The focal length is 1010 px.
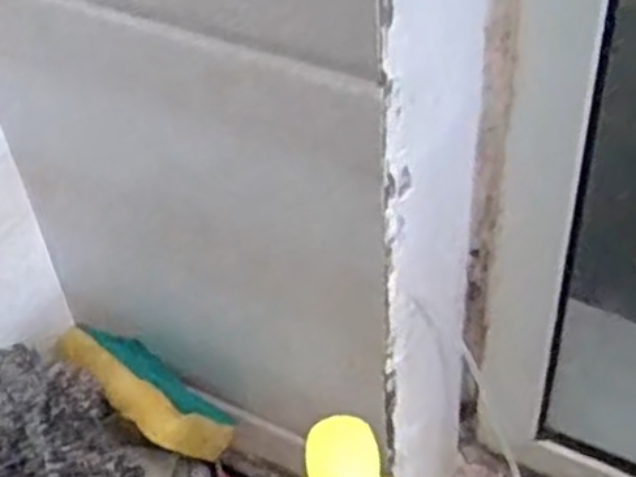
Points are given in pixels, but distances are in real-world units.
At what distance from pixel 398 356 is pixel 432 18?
203 mm

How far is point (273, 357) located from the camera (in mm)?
609

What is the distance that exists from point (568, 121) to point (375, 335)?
14.7cm

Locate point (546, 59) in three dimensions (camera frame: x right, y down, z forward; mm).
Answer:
(111, -86, 496)

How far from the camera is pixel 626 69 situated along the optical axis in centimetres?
77.9

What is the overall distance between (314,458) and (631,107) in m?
0.469

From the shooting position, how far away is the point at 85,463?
60.5cm

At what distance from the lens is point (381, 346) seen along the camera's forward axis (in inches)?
21.18

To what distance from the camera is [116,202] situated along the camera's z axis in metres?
0.586

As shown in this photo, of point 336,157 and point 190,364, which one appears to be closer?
point 336,157

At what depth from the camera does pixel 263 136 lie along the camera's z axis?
0.478 meters

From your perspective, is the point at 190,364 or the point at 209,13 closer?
the point at 209,13

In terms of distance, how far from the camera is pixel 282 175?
1.599 ft

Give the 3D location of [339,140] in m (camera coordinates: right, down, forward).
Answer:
(0.009, -0.043, 0.448)

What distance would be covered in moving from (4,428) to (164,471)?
111mm

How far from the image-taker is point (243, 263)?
559 mm

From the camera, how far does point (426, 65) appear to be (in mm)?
444

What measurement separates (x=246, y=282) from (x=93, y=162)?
110 millimetres

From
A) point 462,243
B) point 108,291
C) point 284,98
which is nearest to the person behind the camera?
point 284,98

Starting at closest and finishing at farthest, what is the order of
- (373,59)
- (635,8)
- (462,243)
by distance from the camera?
(373,59) < (462,243) < (635,8)

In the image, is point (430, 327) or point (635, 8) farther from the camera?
point (635, 8)

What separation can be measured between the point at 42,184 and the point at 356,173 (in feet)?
0.782

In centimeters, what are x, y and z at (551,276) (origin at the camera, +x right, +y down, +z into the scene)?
(13.8, 2.3, 59.8)
